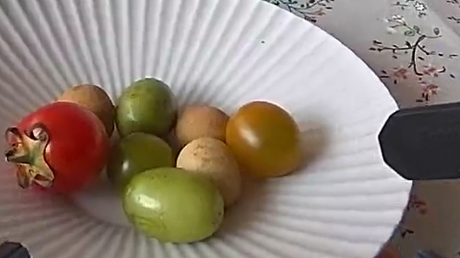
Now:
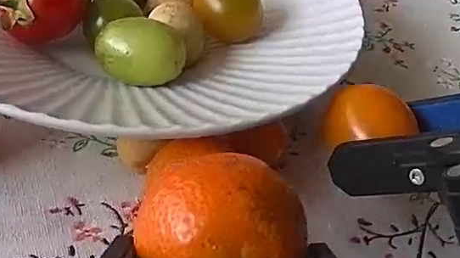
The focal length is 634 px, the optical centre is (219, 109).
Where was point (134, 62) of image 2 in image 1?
[168, 223]
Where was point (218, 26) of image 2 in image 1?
[255, 163]
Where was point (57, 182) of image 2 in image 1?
out of view
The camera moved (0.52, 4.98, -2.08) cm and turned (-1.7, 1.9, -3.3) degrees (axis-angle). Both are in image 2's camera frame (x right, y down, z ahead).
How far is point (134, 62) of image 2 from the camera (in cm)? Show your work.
In image 1: (168, 223)
Lens distortion: small
With the camera's turn undone = (168, 223) rotated by (1.7, -1.9, 3.3) degrees = (141, 200)
Disparity in y = 200 − 62 = 138 px
Pixels from centre = 200 − 109 = 91 px
Depth = (focal length × move down − pixels from centre × move ahead) / disparity = (634 × 4.98 − 91 × (-2.08)) / 138 = (3157.32 − (-189.28)) / 138 = 3346.6 / 138 = 24.3 cm
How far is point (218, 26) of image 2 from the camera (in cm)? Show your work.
In image 1: (255, 163)
Lens distortion: small
With the camera's turn undone = (255, 163) rotated by (1.7, -1.9, 3.3) degrees = (231, 145)
Disparity in y = 145 − 26 = 119 px
Pixels from centre = 145 − 109 = 36 px
Depth = (focal length × move down − pixels from centre × move ahead) / disparity = (634 × 4.98 − 36 × (-2.08)) / 119 = (3157.32 − (-74.88)) / 119 = 3232.2 / 119 = 27.2 cm
